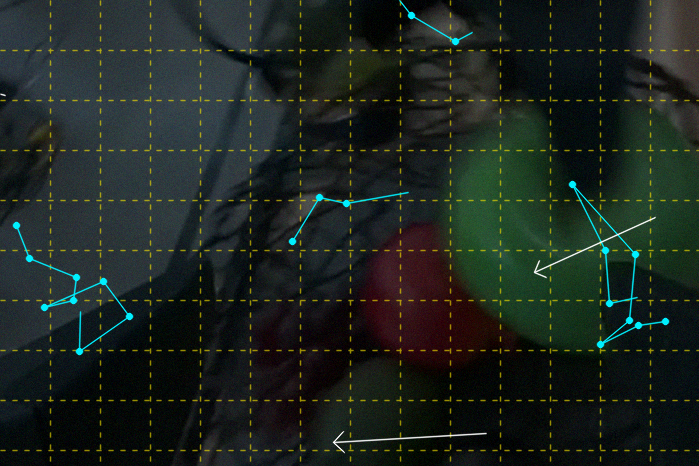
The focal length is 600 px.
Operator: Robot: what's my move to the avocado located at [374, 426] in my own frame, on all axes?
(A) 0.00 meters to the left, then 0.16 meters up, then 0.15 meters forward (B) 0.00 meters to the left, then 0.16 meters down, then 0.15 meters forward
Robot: (B)
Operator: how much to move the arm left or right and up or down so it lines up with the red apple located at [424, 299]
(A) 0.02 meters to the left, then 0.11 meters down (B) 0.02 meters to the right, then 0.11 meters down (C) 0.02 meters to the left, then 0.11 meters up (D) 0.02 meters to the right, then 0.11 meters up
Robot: (B)
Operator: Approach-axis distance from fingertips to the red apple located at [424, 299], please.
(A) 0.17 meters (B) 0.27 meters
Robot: (A)
